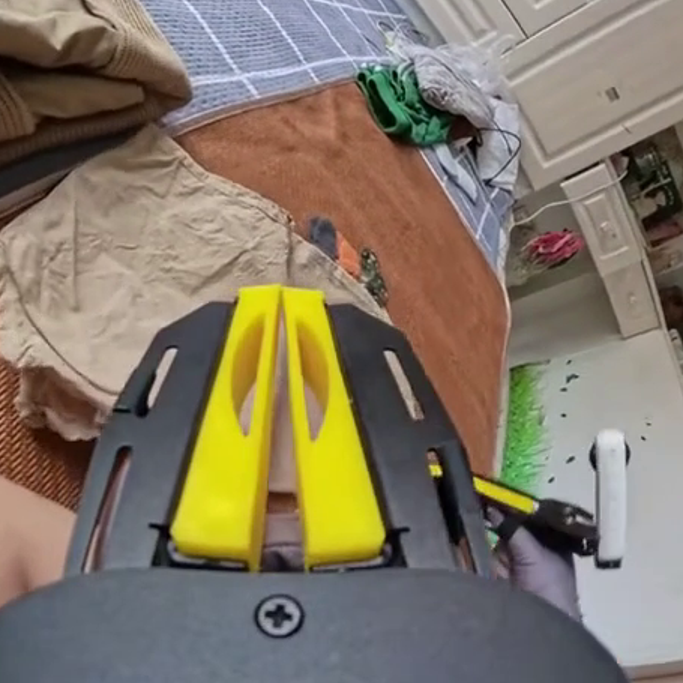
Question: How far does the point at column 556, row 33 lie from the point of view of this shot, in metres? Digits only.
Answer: 2.11

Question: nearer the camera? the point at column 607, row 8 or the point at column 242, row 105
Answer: point at column 242, row 105

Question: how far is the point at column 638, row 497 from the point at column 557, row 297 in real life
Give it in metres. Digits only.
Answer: 2.21

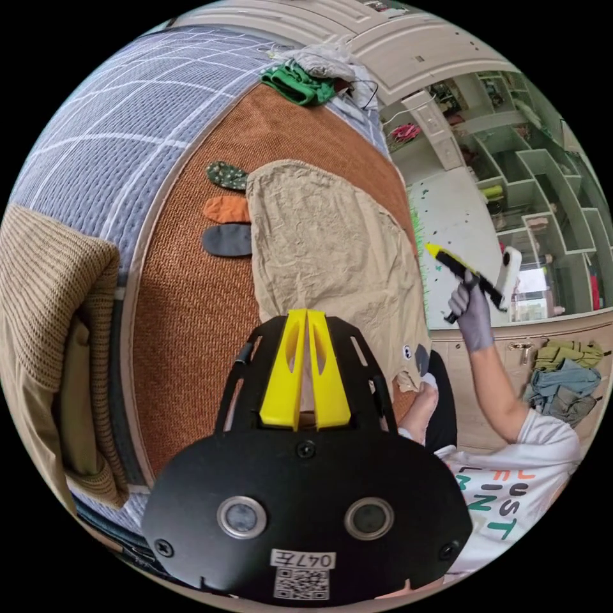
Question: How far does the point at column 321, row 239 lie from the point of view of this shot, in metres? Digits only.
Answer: 0.48

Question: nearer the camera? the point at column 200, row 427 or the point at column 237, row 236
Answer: point at column 200, row 427

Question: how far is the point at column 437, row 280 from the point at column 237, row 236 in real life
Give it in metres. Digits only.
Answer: 2.95

